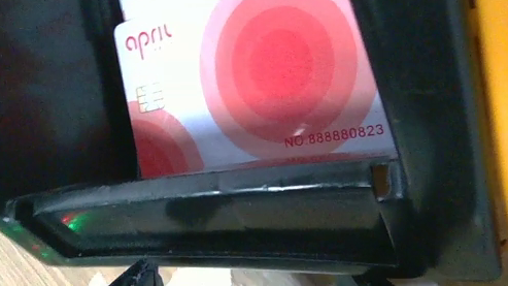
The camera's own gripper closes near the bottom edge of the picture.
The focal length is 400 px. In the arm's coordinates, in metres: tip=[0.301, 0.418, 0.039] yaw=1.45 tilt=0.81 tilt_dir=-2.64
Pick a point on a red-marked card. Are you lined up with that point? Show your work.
Red-marked card: at (247, 71)
Going straight down, the gripper lands at: (291, 270)
Gap right in the picture ≈ -0.004 m
Gap up in the picture ≈ 0.055 m
Picture right, in the arm's axes = (cos(yaw), sin(yaw)) = (cos(1.45), sin(1.45)) = (0.121, 0.993)
Picture up, in the arm's axes = (-sin(yaw), cos(yaw)) = (-0.993, 0.121)
Move = gap right × picture right + gap up × picture up = -0.004 × (0.121, 0.993) + 0.055 × (-0.993, 0.121) = (-0.055, 0.003) m
Target = tip + move = (0.301, 0.418) + (-0.055, 0.003) = (0.246, 0.421) m
Distance to move = √((-0.055)² + 0.003²) = 0.055 m
Lined up (within 0.02 m)? 0.055 ≥ 0.02, so no
